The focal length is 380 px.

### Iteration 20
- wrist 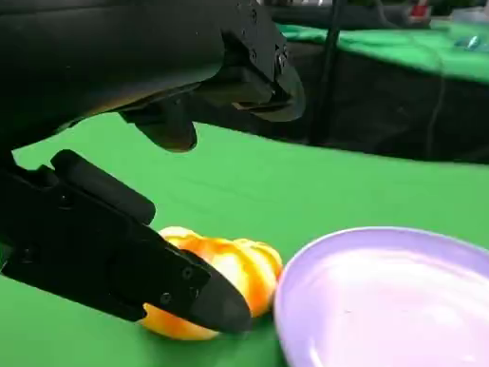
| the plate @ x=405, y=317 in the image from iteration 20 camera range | 0.254 m |
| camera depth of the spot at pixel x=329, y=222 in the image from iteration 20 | 0.353 m |

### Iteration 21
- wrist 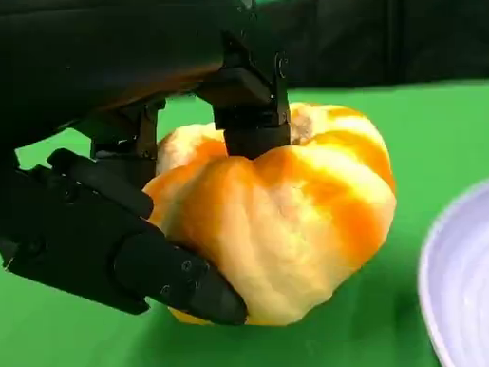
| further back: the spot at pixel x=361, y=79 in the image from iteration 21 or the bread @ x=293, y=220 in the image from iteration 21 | the spot at pixel x=361, y=79 in the image from iteration 21 |
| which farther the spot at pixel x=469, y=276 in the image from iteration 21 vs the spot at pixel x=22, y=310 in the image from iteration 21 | the spot at pixel x=22, y=310 in the image from iteration 21 |
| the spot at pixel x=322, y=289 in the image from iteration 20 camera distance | 0.270 m |
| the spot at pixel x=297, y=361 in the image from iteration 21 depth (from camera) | 0.141 m |
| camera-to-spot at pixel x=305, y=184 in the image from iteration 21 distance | 0.118 m |
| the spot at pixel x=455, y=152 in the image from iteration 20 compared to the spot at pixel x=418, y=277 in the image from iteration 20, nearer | the spot at pixel x=418, y=277 in the image from iteration 20 |
